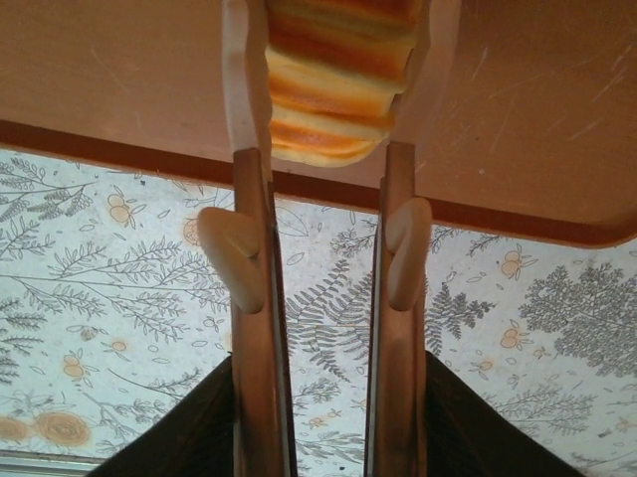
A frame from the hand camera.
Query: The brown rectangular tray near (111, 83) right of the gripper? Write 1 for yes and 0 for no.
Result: 0
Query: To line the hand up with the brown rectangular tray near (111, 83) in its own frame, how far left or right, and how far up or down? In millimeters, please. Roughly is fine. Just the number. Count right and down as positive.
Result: -98, -57
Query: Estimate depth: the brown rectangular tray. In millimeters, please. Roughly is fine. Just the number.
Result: 177
